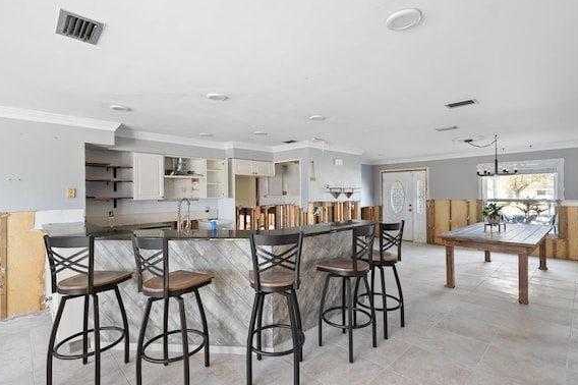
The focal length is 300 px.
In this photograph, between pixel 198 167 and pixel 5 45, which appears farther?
pixel 198 167

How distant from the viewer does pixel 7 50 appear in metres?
2.27

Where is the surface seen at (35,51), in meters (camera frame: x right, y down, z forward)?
(-1.87, -1.04, 2.28)

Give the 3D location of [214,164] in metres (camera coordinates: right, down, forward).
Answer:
(-1.49, -0.56, 6.06)

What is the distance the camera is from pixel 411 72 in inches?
103

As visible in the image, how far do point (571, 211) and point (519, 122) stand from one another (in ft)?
10.4

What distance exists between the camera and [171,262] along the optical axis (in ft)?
8.75

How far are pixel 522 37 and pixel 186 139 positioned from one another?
4.93 metres

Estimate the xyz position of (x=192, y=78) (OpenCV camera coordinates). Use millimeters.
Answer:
(-880, -1040, 2795)

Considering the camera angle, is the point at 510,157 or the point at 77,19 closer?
the point at 77,19

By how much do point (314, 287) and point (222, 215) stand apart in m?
3.67

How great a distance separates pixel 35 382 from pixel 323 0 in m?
3.31

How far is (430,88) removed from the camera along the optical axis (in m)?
2.98

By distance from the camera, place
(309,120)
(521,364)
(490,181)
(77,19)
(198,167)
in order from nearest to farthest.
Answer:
(77,19), (521,364), (309,120), (198,167), (490,181)

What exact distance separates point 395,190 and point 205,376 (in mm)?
7657

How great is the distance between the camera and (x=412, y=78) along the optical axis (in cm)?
275

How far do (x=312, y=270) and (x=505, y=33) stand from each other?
2.40 meters

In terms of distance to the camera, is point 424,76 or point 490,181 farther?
point 490,181

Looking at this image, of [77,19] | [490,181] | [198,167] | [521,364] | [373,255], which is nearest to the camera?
[77,19]

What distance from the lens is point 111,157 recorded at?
5.12 meters

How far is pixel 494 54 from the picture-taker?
7.45 ft

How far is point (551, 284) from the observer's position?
438cm

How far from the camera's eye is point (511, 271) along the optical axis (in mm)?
5068
